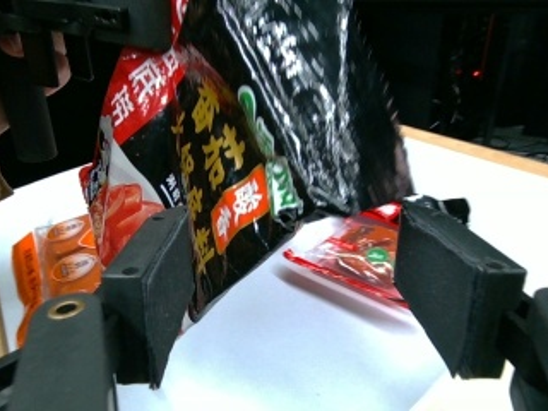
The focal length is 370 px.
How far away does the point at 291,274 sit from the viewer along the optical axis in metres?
0.321

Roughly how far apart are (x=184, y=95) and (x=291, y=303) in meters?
0.190

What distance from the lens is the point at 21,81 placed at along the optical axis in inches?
8.44

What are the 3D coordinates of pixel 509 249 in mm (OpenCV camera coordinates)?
(202, 38, 324)

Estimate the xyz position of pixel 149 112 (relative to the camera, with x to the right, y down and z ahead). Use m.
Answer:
(-0.059, -0.044, 0.175)

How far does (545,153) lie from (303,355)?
6.578 feet

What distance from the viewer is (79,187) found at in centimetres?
49.0

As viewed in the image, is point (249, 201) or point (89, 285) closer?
point (249, 201)

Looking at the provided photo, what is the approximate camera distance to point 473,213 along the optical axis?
14.56 inches

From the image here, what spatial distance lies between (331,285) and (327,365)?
7.3cm

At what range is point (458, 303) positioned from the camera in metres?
0.076

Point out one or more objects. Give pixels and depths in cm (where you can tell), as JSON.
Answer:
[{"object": "orange packet", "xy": [55, 257], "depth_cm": 33.5}, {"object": "clear red packet", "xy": [355, 252]}]

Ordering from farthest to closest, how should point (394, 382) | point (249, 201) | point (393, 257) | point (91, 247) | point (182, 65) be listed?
point (91, 247)
point (393, 257)
point (394, 382)
point (182, 65)
point (249, 201)

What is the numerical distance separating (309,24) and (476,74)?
213.0 cm

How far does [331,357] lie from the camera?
252 mm

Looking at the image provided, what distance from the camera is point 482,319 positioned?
0.237ft

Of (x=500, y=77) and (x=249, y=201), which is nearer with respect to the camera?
(x=249, y=201)

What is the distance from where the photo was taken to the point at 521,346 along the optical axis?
0.067 meters
